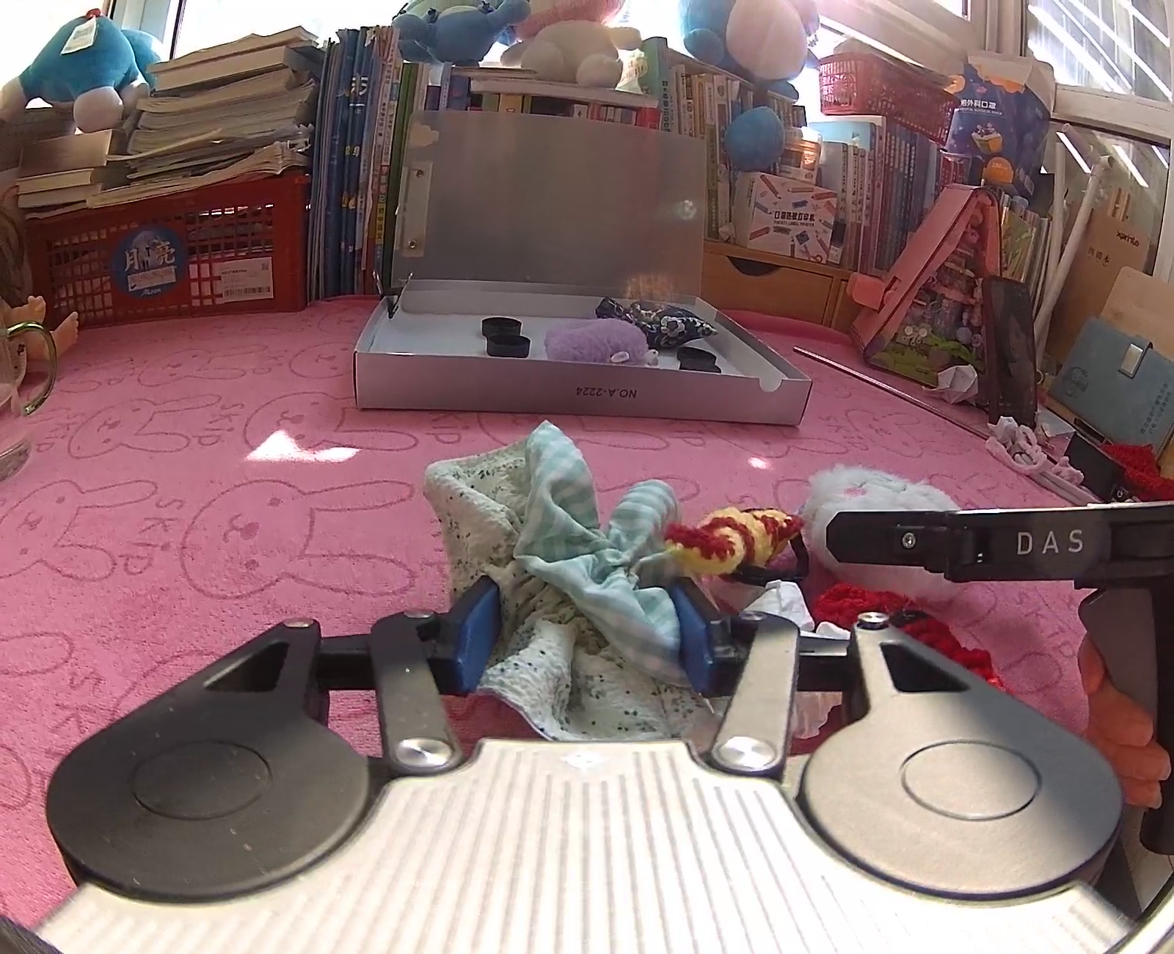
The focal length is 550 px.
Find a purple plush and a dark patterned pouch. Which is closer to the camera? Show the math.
Purple plush: at (599, 343), depth ~ 36.9 cm
Dark patterned pouch: at (657, 320), depth ~ 46.5 cm
Depths: 36.9 < 46.5
Answer: purple plush
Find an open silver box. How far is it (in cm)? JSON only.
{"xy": [580, 390], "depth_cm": 32.8}
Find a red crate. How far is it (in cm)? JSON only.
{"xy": [169, 254], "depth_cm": 42.1}
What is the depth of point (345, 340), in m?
0.415
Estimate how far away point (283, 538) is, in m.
0.202
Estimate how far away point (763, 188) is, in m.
0.567
